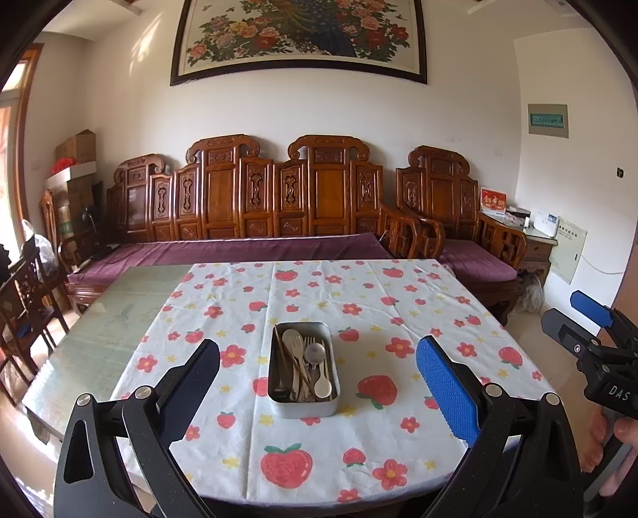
[request] For this image, determine the depth of the spot at 187,189.
[a] 0.72 m
[b] 2.79 m
[c] 0.36 m
[d] 1.41 m
[reply] d
[request] For this image, determine the depth of the spot at 475,368.
[a] 0.45 m
[b] 0.28 m
[reply] a
[request] For this image, determine the depth of the spot at 223,330.
[a] 0.25 m
[b] 0.17 m
[c] 0.38 m
[d] 0.57 m
[reply] d
